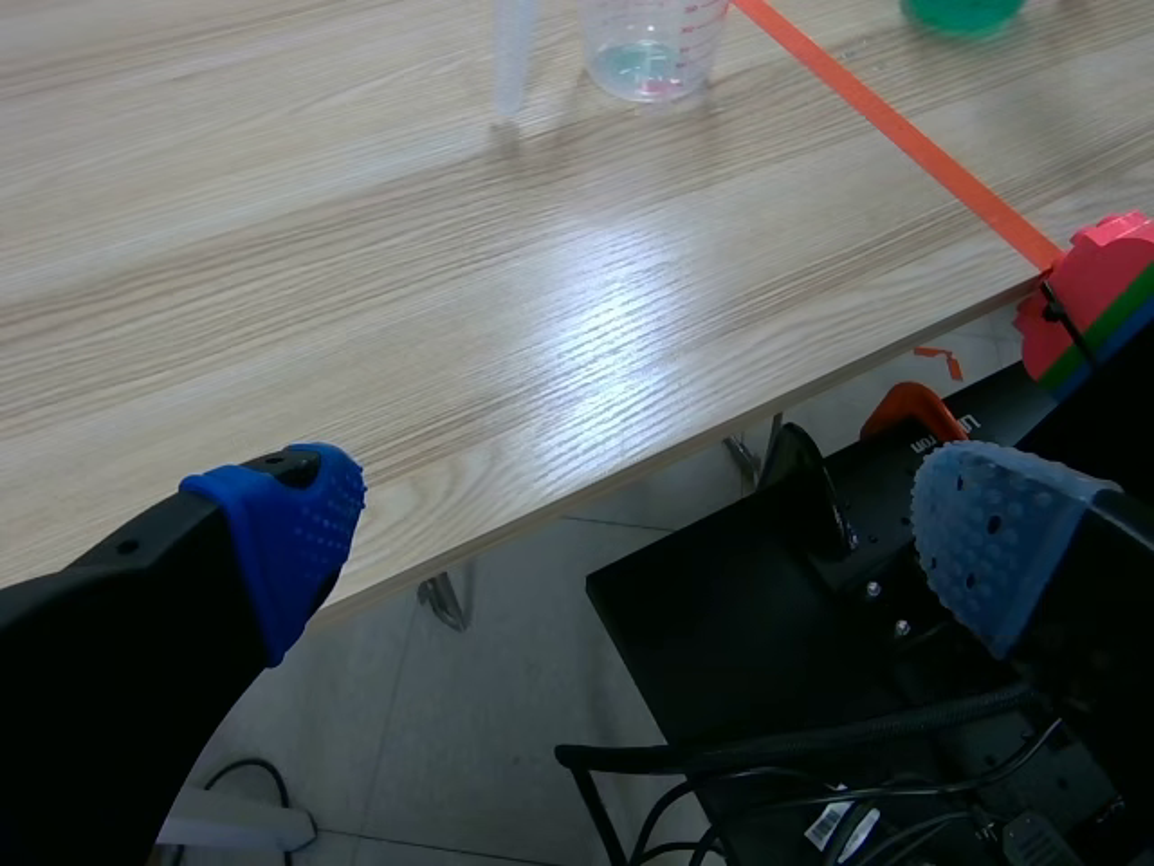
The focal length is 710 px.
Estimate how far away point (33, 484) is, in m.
0.275
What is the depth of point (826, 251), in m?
0.344
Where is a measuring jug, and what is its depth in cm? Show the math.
Location: (651, 49)
Edge pixels: (585, 51), (714, 51)
Apparent size = 714 − 585 = 129 px
Real size ≈ 7.1 cm
Depth = focal length × real size ÷ apparent size = 710 × 7.1 ÷ 129 = 39.1 cm
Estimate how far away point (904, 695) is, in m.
0.453
